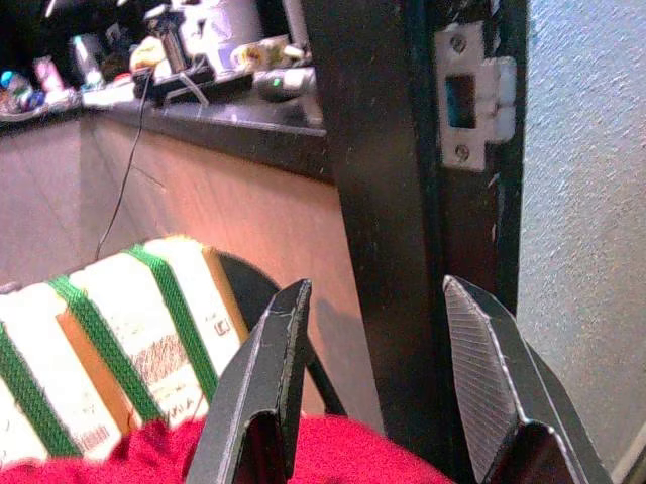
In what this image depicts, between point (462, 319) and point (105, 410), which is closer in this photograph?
point (462, 319)

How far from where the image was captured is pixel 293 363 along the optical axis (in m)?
0.079

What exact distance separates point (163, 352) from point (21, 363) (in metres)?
0.084

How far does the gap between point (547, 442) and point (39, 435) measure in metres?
0.312

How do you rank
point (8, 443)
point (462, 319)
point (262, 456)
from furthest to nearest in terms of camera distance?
1. point (8, 443)
2. point (462, 319)
3. point (262, 456)

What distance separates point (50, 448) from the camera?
10.48 inches

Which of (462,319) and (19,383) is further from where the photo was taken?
(19,383)

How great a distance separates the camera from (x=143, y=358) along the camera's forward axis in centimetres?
28.9

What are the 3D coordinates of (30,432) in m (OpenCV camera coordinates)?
(-0.191, 0.121, 0.262)

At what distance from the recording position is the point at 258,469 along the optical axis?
0.069 metres

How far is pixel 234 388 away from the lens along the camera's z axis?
0.074 metres

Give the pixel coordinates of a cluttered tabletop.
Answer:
(181,86)

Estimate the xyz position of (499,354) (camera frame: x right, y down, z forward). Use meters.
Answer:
(0.031, 0.021, 0.076)

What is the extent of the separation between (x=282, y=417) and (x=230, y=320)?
257 mm

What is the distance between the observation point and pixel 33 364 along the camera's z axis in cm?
26.3

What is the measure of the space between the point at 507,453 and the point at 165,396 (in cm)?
28.0

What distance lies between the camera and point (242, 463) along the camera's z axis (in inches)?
2.50

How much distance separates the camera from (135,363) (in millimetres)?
287
